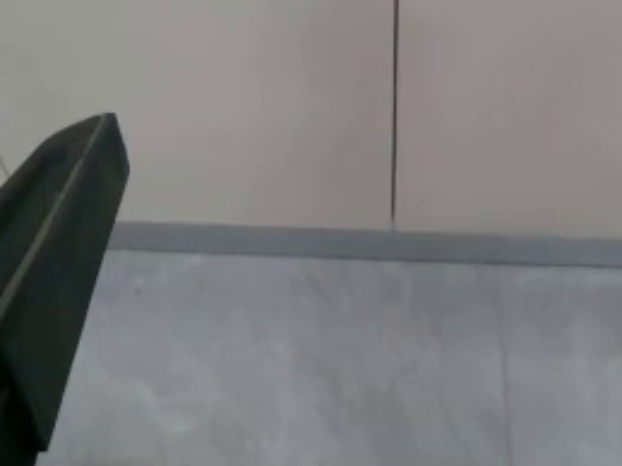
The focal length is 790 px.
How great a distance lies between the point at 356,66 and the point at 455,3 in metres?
0.111

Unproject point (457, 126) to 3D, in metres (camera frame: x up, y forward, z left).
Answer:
(0.105, 0.764, -0.145)

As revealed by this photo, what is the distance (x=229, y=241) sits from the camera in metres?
1.000

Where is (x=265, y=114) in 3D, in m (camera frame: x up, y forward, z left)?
(0.118, 0.774, 0.044)

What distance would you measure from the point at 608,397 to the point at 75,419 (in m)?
0.590

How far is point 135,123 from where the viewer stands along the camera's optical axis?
79.4cm

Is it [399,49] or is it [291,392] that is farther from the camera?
[291,392]

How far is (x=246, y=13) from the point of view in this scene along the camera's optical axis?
688mm

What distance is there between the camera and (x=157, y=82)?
754 millimetres

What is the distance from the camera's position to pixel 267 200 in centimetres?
86.8

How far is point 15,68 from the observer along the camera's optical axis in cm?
75.4

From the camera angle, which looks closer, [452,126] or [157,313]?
[452,126]

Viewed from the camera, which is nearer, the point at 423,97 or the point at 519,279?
the point at 423,97

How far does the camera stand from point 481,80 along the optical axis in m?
0.719

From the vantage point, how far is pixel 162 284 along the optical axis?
101.0cm

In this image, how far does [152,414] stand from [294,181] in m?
0.305

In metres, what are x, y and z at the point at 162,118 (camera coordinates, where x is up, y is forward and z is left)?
(0.114, 0.789, 0.147)

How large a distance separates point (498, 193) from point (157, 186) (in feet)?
1.205

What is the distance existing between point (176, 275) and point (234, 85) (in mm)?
342

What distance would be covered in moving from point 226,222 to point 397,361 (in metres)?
0.254

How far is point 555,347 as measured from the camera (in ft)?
3.007
